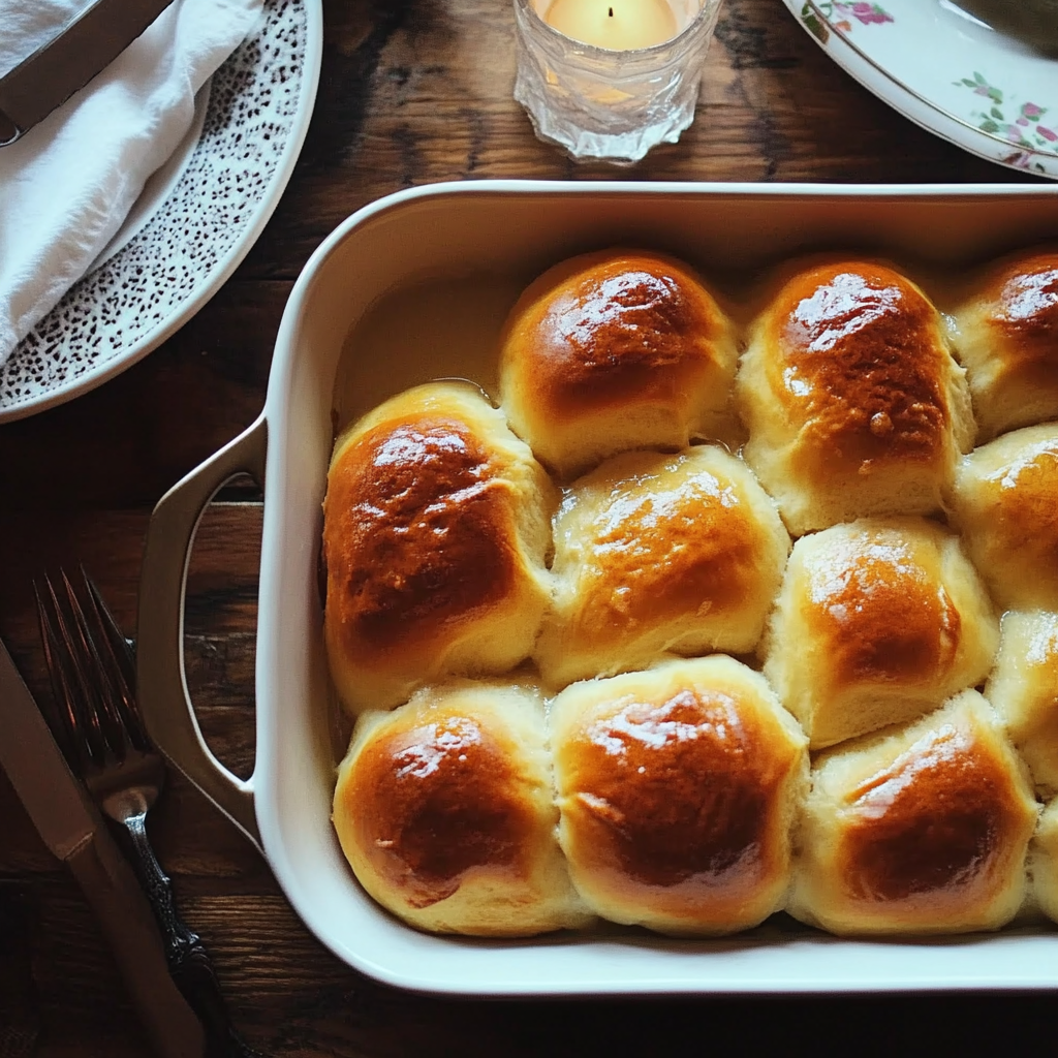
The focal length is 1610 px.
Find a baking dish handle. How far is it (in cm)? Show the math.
Location: (168, 627)
Edge pixels: (187, 777), (190, 472)
Apparent size = √((190 - 187)² + (777 - 472)²) = 305 px
True size ≈ 7.9 cm
Depth = focal length × true size / apparent size = 1610 × 7.9 / 305 = 41.7 cm
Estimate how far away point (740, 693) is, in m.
0.415
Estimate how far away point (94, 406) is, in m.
0.493
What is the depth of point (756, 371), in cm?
44.4
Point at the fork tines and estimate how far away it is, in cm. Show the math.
Location: (89, 672)
Edge pixels: (61, 570), (111, 758)
Apparent size = √((111 - 61)² + (758 - 570)²) = 195 px
True size ≈ 5.6 cm
Depth = focal length × true size / apparent size = 1610 × 5.6 / 195 = 46.2 cm
